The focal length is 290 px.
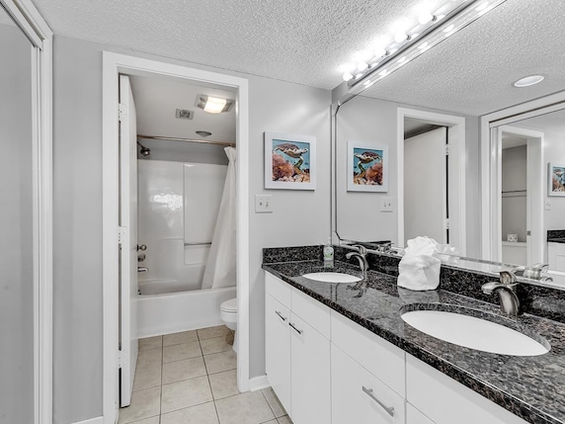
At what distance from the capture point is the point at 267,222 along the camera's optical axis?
196cm

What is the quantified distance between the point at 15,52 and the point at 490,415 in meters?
2.07

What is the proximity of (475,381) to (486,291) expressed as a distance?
514 mm

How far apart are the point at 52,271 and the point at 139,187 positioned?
2.11 meters

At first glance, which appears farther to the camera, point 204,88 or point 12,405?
point 204,88

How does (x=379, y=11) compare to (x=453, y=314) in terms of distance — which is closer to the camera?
(x=453, y=314)

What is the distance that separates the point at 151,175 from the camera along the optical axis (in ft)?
11.6

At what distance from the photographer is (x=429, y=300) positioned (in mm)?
1098

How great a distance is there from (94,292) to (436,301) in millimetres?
1702

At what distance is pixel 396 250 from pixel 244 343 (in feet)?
3.76

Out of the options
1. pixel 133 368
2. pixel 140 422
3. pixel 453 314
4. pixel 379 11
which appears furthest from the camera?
pixel 133 368

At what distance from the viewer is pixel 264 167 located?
1.94 meters

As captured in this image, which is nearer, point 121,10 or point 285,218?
point 121,10

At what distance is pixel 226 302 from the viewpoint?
2523 mm

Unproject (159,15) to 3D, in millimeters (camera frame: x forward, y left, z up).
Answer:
(1371, 576, 924)

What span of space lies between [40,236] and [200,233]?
2307 mm

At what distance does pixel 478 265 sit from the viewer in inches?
46.4

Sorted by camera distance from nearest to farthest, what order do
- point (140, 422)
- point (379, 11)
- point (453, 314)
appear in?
point (453, 314) < point (379, 11) < point (140, 422)

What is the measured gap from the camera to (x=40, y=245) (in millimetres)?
1473

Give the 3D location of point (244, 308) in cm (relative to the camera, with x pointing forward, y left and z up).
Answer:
(192, 25, -64)

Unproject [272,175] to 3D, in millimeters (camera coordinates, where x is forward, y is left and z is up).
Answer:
(1953, 68, 248)

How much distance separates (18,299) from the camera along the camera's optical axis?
1350 mm

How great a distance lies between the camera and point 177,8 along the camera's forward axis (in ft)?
4.33
